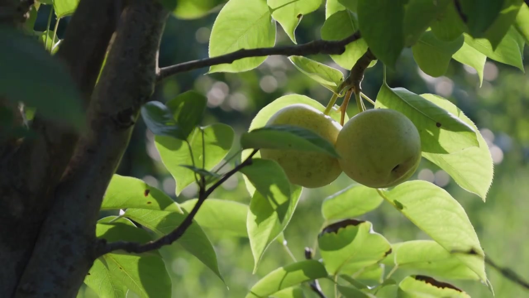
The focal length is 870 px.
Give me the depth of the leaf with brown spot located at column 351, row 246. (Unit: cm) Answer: About 75.6 cm.
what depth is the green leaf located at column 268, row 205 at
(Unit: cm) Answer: About 67.9 cm.
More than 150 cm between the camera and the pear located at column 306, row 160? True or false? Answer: False.
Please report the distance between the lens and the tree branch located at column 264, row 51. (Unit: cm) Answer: About 61.1 cm.
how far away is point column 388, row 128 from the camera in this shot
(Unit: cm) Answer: About 66.8 cm.
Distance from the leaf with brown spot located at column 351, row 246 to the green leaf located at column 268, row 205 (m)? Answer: About 0.113 m.
